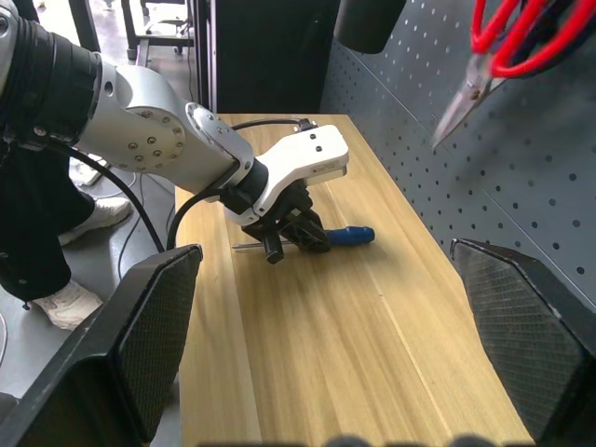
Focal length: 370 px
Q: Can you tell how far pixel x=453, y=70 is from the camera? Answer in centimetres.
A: Maybe 36.3 centimetres.
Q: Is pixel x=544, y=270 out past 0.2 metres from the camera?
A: no
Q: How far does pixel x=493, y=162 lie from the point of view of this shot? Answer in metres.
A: Its depth is about 0.328 metres.
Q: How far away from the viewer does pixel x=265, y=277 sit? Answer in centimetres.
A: 35.3 centimetres from the camera.
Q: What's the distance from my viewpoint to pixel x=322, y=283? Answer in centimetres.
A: It's 35.5 centimetres away.
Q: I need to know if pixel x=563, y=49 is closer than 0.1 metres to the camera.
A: no
